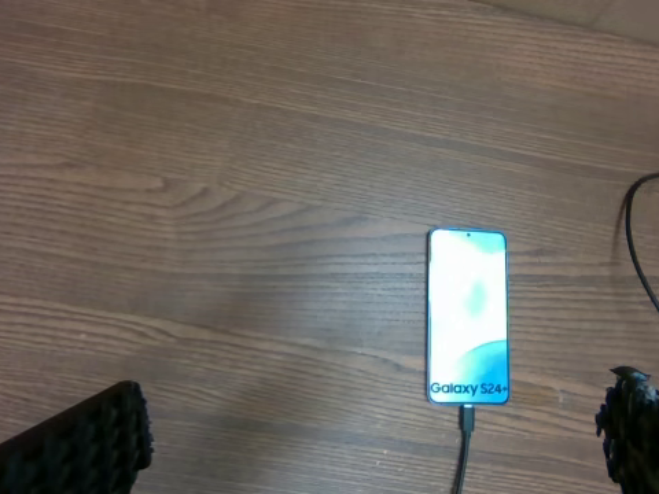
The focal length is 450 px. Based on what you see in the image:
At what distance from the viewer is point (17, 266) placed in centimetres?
39.0

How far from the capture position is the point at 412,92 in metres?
0.44

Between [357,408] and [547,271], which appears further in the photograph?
[547,271]

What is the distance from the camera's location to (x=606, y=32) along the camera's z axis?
46.4 cm

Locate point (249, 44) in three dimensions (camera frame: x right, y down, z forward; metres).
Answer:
(-0.077, -0.195, 0.436)

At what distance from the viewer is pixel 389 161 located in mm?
424

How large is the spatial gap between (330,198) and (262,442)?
0.22 m

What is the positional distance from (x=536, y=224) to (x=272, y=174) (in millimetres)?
258

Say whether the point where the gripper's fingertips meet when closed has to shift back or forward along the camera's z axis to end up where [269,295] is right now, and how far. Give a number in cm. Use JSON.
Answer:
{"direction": "forward", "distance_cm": 30.2}

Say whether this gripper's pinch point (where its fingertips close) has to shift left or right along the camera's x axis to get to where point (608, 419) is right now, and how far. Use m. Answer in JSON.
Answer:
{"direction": "right", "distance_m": 0.052}

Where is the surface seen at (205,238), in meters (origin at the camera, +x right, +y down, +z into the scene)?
(-0.109, -0.008, 0.403)

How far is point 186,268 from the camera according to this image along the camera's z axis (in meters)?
0.40

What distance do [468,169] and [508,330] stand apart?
0.16 m

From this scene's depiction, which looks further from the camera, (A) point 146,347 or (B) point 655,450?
(A) point 146,347

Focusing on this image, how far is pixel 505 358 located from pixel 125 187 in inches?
14.63

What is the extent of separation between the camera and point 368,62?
17.34 inches

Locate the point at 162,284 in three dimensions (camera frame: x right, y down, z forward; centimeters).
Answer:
(-14.2, 3.2, 39.4)

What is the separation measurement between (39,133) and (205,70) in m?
0.15

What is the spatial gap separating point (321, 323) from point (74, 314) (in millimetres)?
206

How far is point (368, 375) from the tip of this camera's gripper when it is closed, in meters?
0.31

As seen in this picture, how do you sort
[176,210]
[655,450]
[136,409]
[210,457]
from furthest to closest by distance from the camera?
[176,210] > [210,457] > [136,409] > [655,450]

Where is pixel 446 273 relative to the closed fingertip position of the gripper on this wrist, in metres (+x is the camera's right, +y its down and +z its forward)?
(0.101, -0.009, 0.306)

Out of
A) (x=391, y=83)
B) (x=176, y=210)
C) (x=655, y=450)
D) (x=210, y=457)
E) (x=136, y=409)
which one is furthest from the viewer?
(x=391, y=83)

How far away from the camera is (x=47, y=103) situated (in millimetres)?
415

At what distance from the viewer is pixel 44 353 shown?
14.92 inches

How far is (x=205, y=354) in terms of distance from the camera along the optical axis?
0.39 meters

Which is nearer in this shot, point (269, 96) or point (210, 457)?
point (210, 457)
